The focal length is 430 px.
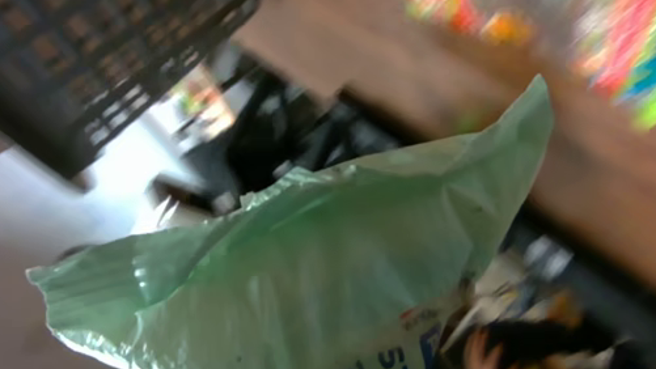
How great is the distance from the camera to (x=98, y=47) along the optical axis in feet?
1.109

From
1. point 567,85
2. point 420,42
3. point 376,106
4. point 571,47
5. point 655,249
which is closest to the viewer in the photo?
point 571,47

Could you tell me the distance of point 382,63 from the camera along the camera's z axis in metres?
0.383

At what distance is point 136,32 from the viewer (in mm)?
352

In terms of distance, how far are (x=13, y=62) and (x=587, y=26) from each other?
1.153ft

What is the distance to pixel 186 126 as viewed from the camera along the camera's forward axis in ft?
7.012

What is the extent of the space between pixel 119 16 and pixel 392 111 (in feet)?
0.839

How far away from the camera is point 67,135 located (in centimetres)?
34.9

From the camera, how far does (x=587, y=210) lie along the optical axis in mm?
290

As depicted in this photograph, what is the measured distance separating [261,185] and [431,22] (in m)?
0.171

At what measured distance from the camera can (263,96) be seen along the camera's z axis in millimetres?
322

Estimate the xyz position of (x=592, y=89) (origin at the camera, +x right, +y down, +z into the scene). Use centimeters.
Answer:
(14.3, -5.1, 22.0)

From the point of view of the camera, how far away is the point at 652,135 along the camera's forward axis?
0.683 ft

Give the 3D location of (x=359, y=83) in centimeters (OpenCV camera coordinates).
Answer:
(3.4, -10.9, 45.3)

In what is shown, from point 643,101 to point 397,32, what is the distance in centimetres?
19.5

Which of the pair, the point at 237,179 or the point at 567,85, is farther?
the point at 237,179

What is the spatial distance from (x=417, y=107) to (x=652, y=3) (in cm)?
24.3

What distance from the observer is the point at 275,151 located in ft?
1.122

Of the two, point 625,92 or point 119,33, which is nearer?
point 625,92

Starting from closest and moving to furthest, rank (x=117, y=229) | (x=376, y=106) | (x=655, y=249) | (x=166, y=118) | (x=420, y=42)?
(x=655, y=249) < (x=420, y=42) < (x=376, y=106) < (x=166, y=118) < (x=117, y=229)

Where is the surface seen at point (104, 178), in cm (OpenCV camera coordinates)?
(-118.9, -3.2, 232.4)
